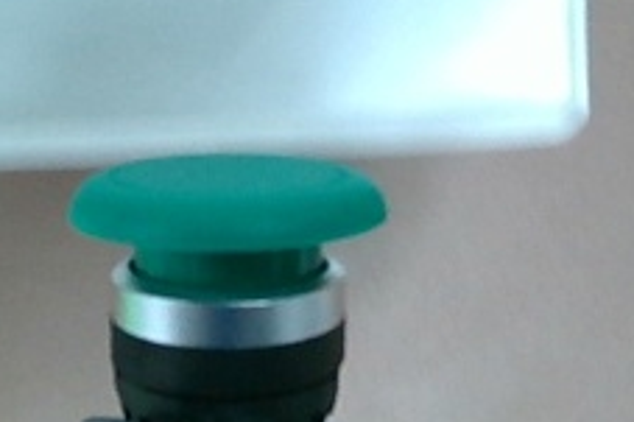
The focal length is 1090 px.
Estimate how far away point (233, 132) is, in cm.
27.2
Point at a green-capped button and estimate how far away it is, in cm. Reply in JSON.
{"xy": [222, 227], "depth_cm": 12.1}
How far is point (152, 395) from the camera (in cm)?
12.6
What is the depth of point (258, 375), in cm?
12.4
